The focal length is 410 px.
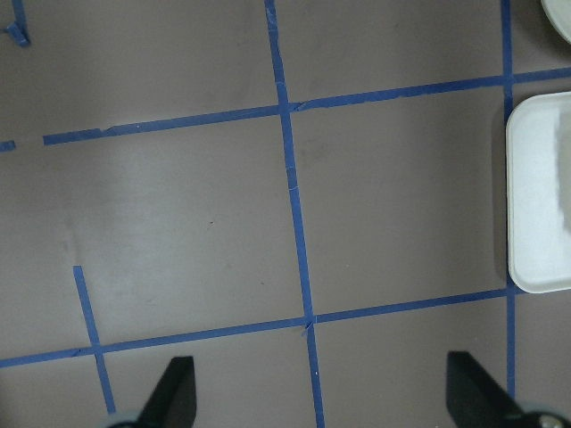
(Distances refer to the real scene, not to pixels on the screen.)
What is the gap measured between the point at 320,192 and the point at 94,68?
0.861 feet

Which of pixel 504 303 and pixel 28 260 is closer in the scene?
pixel 28 260

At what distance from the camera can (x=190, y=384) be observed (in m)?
0.139

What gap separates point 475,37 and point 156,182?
1.194 feet

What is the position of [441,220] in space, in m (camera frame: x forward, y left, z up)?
(0.464, -0.172, -0.007)

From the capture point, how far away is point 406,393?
1.655 ft

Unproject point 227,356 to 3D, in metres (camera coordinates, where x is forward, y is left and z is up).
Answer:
(0.483, 0.070, -0.166)

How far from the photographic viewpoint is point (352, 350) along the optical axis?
490mm

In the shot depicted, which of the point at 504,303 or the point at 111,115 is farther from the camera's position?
the point at 504,303

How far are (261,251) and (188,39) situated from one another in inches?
9.10

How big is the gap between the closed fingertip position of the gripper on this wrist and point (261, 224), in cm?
30.1

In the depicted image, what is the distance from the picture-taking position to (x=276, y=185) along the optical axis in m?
0.447

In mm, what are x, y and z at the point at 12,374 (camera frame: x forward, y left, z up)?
(474, 316, -185)

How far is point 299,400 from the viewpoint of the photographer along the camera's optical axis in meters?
0.499

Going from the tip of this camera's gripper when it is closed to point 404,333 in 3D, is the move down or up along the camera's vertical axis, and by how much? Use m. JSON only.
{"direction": "down", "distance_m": 0.084}

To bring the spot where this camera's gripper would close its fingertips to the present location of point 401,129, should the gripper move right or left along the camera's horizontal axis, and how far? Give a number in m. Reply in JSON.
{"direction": "right", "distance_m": 0.110}

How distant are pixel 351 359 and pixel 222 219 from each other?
0.741 ft

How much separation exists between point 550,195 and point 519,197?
0.116 ft

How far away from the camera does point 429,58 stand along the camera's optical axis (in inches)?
16.88

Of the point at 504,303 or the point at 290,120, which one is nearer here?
the point at 290,120

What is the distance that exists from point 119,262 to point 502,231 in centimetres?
43.0

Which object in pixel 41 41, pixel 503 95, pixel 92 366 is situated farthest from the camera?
pixel 92 366

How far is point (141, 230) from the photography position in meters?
0.448

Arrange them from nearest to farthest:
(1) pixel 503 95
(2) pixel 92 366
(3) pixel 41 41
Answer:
(3) pixel 41 41
(1) pixel 503 95
(2) pixel 92 366

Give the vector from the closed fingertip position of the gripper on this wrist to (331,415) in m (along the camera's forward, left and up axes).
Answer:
(0.345, -0.042, -0.189)

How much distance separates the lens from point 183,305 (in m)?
0.468

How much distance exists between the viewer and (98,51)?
0.411 meters
